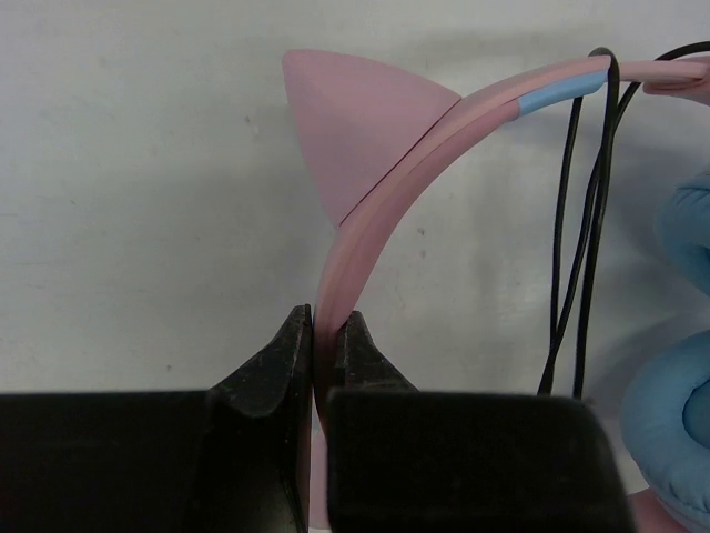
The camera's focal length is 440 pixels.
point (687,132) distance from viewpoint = 19.4 centimeters
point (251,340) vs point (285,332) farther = point (251,340)
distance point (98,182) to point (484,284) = 18.7 centimeters
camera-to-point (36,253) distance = 20.7 centimeters
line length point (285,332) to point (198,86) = 13.3 centimeters
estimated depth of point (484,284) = 20.8 centimeters
